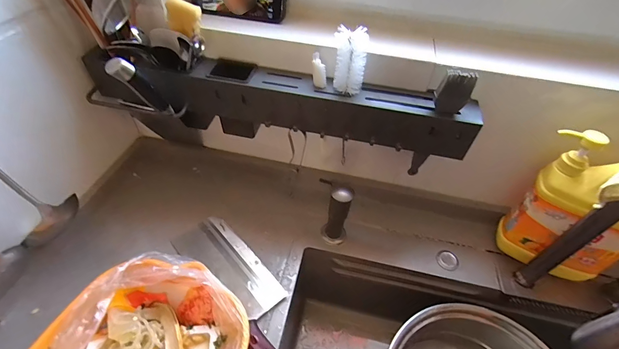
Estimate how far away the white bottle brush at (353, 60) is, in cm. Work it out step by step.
Edge pixels: (352, 30), (350, 96)
Real span across the line of sight ≈ 8.9 cm
Span in pixels = √((352 - 350)² + (96 - 30)²) = 66 px
Focal length ≈ 320 px
Depth = focal length × real span / span in pixels = 320 × 8.9 / 66 = 43.2 cm
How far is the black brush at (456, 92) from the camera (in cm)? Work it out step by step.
Edge pixels: (455, 69), (455, 114)
Real span across the line of sight ≈ 5.8 cm
Span in pixels = 114 - 69 = 45 px
Depth = focal length × real span / span in pixels = 320 × 5.8 / 45 = 41.2 cm
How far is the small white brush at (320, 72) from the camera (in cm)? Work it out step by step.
Edge pixels: (318, 51), (319, 89)
Real span across the line of sight ≈ 5.4 cm
Span in pixels = √((319 - 318)² + (89 - 51)²) = 38 px
Depth = focal length × real span / span in pixels = 320 × 5.4 / 38 = 45.5 cm
